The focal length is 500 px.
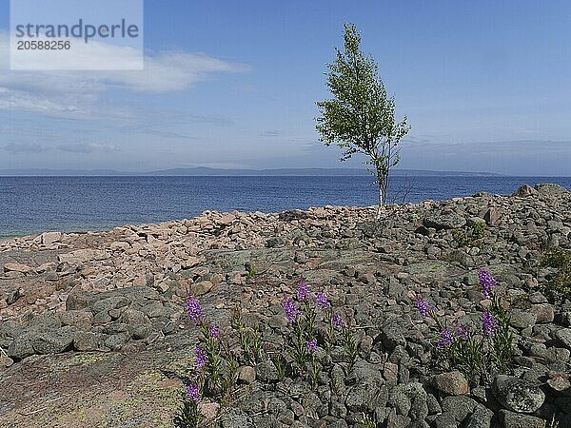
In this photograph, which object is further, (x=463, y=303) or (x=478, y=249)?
(x=478, y=249)

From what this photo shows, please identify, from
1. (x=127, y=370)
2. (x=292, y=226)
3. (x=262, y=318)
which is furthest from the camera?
(x=292, y=226)

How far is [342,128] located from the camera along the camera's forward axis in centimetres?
1700

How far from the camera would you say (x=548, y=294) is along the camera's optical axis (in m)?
7.06

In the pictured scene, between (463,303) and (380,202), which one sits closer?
(463,303)

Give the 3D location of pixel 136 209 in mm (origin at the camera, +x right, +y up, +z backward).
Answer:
(-13975, 402, -47188)

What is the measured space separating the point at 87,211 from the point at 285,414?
1677 inches

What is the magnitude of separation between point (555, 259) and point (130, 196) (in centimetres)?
6899

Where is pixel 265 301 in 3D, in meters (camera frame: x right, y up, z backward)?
(-0.30, -1.35, -7.79)

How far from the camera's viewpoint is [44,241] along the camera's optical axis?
18750 mm

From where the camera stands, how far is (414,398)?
14.6ft

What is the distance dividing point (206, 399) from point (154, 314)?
2.72 metres

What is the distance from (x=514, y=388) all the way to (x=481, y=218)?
819 cm

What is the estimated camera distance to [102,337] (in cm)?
650

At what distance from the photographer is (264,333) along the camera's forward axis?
632 cm

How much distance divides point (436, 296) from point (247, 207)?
4849 centimetres

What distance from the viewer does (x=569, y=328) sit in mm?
5473

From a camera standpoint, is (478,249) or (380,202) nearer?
(478,249)

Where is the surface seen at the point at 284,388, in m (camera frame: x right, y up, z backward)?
(-0.01, -1.74, -5.01)

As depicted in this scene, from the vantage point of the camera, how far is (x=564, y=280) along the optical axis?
7.12 metres

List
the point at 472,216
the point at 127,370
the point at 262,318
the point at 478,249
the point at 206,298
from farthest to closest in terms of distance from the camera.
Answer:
1. the point at 472,216
2. the point at 478,249
3. the point at 206,298
4. the point at 262,318
5. the point at 127,370

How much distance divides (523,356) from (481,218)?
23.2ft

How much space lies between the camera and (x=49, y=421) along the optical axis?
471cm
